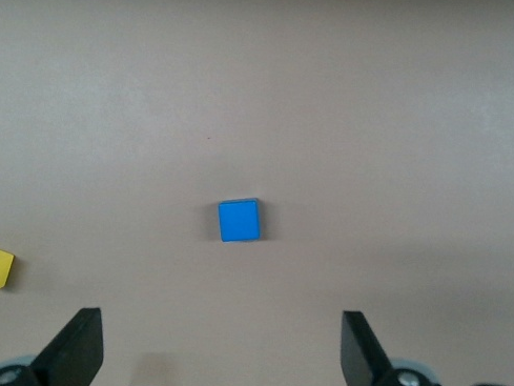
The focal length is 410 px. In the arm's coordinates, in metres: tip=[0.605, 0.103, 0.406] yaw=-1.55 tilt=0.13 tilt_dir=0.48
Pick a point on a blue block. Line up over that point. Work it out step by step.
Blue block: at (238, 220)
Spot straight below the gripper: (258, 218)
Offset right in the image ≈ -0.026 m
Offset up in the image ≈ -0.001 m
Image right, in the arm's axes = (cos(yaw), sin(yaw)) = (cos(-1.55), sin(-1.55)) = (0.021, -1.000)
Image up, in the arm's axes = (-sin(yaw), cos(yaw)) = (1.000, 0.021)
Move = offset right * image right + offset up * image up = -0.026 * (0.021, -1.000) + (-0.001) * (1.000, 0.021) = (-0.002, 0.026) m
Goal = tip + move = (0.605, 0.103) + (-0.002, 0.026) = (0.603, 0.129) m
Length of the move = sqrt((-0.002)^2 + 0.026^2) = 0.026 m
Lined up already (within 0.02 m)? 0.026 >= 0.02, so no
